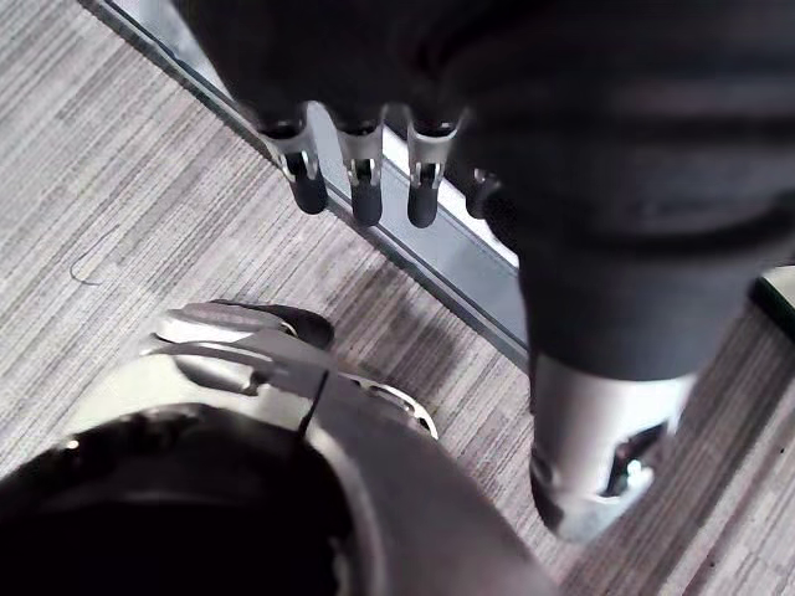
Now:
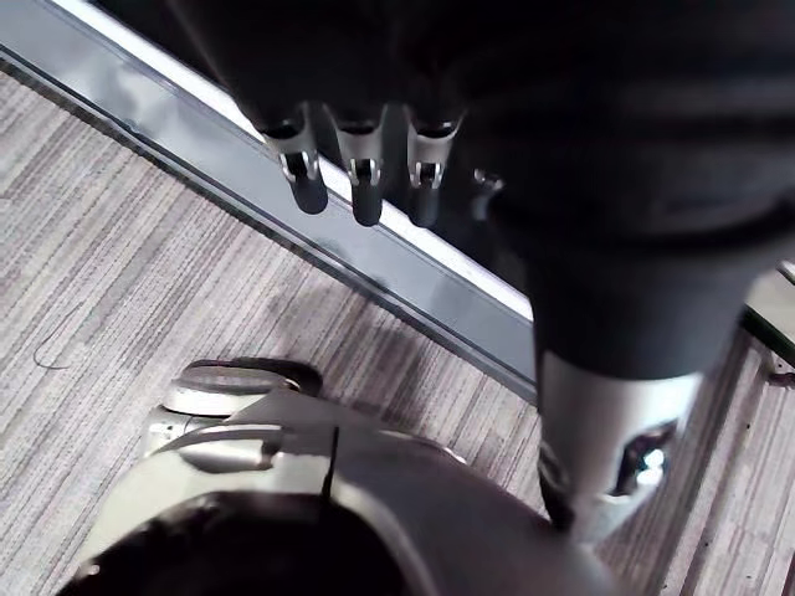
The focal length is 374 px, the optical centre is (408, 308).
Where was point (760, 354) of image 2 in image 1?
out of view
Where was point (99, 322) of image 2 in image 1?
[132, 246]
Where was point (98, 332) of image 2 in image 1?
[130, 255]
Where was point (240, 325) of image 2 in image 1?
[260, 268]
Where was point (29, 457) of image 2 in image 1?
[57, 361]
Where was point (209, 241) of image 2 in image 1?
[240, 181]
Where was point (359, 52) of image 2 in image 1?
on the gripper
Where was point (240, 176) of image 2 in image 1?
hidden
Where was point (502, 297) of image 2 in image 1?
hidden
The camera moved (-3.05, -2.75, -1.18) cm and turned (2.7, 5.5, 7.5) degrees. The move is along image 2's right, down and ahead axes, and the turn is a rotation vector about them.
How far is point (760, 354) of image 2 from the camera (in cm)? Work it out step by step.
Match in image 1: out of view, so can't triangulate
Depth ≈ 76.6 cm
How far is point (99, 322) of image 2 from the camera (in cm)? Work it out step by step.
Match in image 1: (132, 246)
Lens distortion: small
Without the rotation = (132, 246) rotated by (-2.7, -5.5, -7.5) degrees = (68, 301)
Disparity in x = 68 - 99 = -31 px
Pixels from centre = 68 - 408 = -340 px
Depth = (focal length * move right - pixels from centre * move ahead) / disparity = (374 * (-3.05) - (-340) * (-1.18)) / (-31) = (-1140.7 - 401.2) / (-31) = -1541.9 / (-31) = 49.7 cm
